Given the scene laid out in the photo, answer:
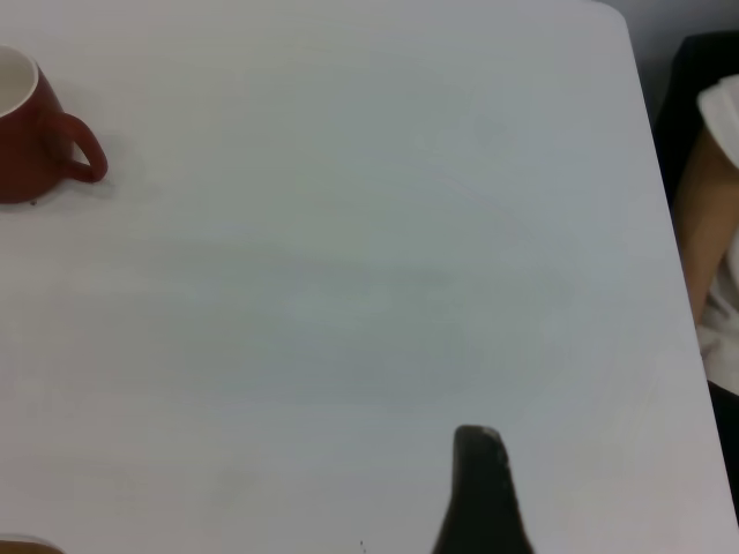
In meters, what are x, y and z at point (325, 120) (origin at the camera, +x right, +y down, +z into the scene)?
(-0.033, -0.140, 0.605)

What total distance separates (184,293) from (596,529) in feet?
1.06

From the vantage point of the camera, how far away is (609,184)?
0.60 meters

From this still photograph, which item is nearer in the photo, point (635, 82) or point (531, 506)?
point (531, 506)

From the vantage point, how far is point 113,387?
47.4 centimetres

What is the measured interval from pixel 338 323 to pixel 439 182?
15.6 centimetres

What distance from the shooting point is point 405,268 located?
1.769ft

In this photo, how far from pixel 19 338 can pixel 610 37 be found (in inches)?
23.03

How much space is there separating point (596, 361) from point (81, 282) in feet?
1.24

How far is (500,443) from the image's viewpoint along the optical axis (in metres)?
0.48

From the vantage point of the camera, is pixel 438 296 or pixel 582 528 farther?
pixel 438 296

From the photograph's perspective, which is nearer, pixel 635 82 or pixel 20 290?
pixel 20 290

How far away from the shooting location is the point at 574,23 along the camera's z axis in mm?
693

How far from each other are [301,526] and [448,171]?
30.8 cm

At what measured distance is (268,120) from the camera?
600 mm

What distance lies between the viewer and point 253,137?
1.933 feet

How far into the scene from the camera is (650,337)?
52.7 cm

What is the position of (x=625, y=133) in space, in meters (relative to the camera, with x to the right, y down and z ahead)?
(0.232, -0.133, 0.626)

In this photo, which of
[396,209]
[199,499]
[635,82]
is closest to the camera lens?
[199,499]

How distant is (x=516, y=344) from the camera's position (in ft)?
1.69

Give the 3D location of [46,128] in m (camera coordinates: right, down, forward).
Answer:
(-0.218, -0.107, 0.490)

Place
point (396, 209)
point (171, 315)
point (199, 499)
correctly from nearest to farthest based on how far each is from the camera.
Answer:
point (199, 499), point (171, 315), point (396, 209)

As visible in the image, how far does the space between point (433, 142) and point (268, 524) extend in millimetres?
338
